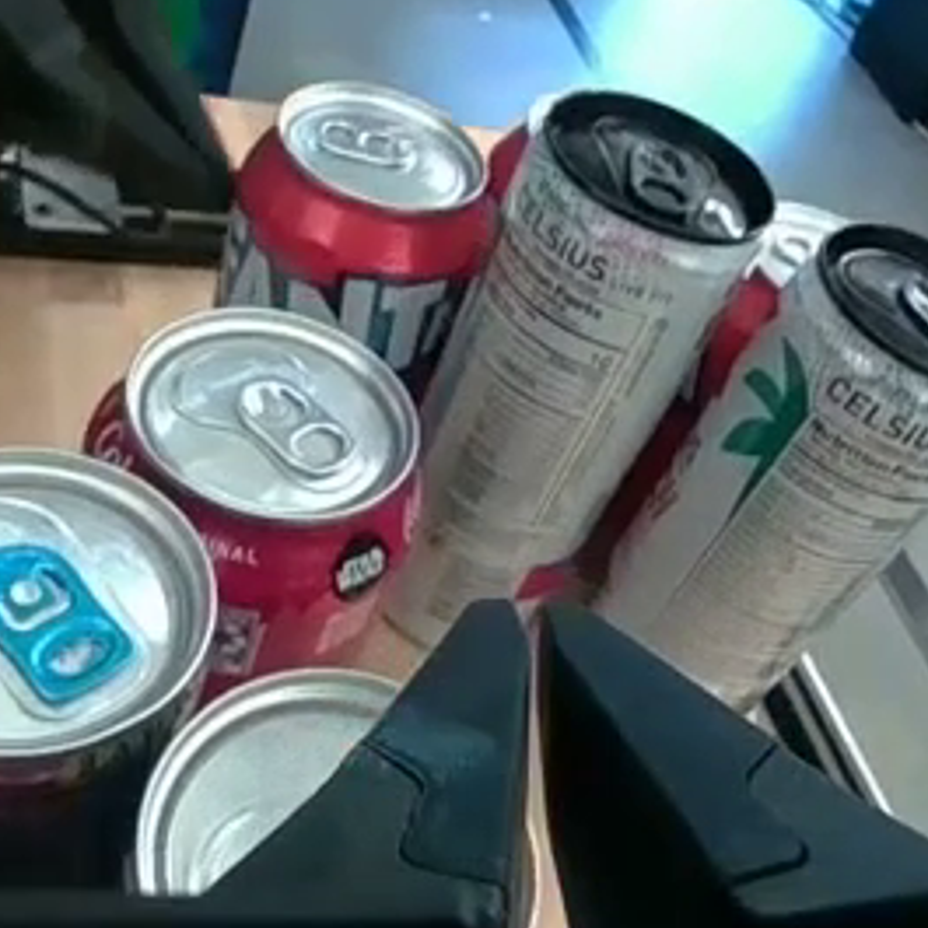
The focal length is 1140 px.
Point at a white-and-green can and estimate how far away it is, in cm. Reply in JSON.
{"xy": [884, 386], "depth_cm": 22.7}
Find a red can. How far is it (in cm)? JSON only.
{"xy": [260, 421], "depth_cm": 20.8}
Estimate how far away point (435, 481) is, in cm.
29.5
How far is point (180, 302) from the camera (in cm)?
62.9
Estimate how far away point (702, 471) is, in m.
0.269
